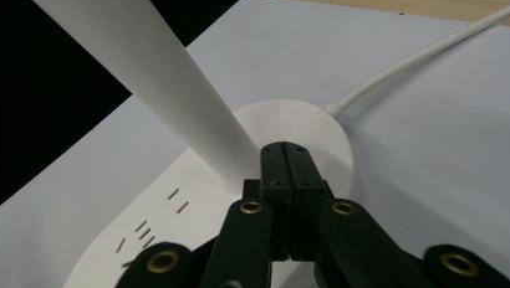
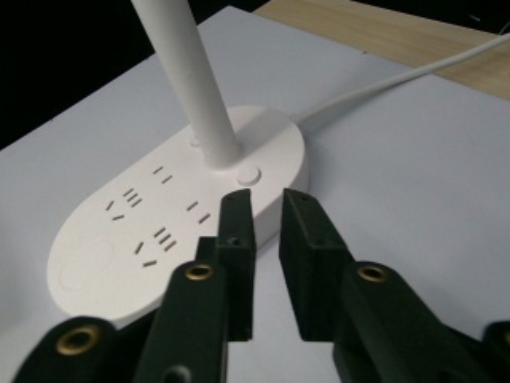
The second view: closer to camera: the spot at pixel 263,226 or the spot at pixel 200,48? spot at pixel 200,48
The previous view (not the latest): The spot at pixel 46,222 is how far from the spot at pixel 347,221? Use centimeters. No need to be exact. 29
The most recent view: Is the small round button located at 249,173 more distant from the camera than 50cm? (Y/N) N
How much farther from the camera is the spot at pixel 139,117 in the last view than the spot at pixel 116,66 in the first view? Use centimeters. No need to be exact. 25
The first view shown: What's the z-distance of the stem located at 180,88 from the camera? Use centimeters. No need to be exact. 9
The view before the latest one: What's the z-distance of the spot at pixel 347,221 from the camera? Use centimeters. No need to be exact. 6
